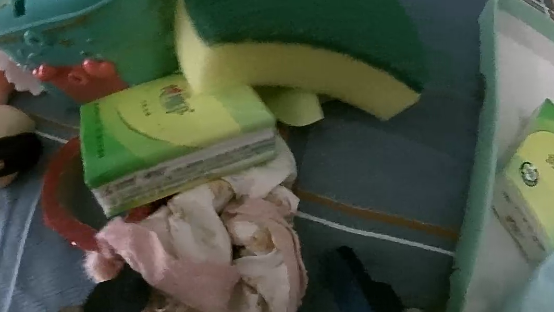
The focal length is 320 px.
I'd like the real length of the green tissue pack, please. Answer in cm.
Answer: 6.2
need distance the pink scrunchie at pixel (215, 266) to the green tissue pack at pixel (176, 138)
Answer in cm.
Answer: 4.1
